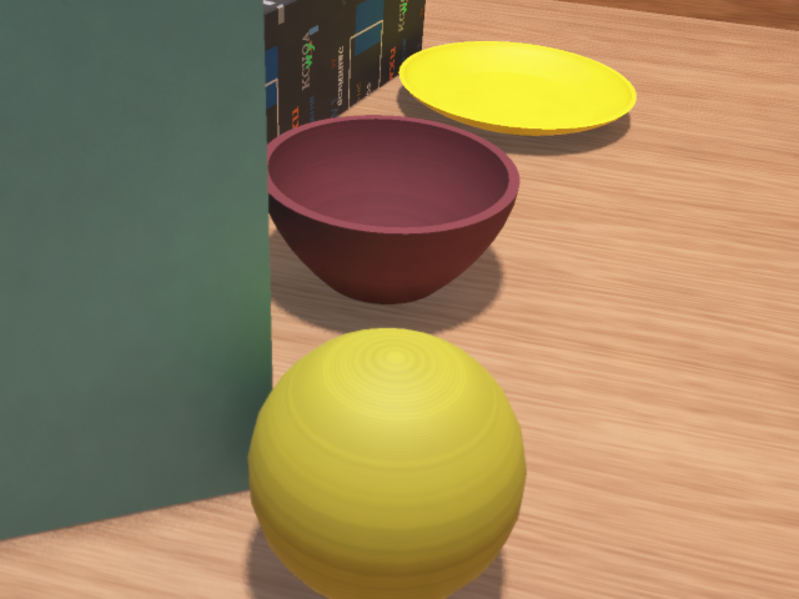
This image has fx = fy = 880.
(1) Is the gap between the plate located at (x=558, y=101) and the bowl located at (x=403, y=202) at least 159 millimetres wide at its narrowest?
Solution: no
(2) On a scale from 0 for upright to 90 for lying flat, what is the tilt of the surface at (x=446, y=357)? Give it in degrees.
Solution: approx. 67 degrees
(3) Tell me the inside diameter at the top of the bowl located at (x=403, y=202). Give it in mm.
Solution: approx. 88 millimetres
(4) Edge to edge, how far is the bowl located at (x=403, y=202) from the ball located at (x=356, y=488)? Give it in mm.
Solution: approx. 60 millimetres
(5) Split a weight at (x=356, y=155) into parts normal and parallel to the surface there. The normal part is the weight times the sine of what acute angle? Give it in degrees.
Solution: approx. 21 degrees
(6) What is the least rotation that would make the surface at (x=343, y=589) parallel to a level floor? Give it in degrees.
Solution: approx. 77 degrees
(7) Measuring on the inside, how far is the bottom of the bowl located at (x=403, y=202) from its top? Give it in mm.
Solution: approx. 40 millimetres
